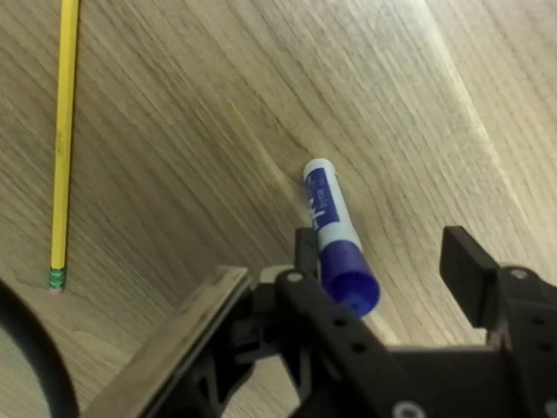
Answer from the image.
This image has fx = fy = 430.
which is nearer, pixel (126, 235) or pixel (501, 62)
pixel (501, 62)
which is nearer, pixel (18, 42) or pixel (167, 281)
pixel (18, 42)
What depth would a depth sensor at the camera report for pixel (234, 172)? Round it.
~10 inches
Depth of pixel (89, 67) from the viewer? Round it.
~9 inches
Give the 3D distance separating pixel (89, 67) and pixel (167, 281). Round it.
~5 inches
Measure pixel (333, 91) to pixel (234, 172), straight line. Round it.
~3 inches
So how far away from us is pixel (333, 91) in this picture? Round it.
~9 inches
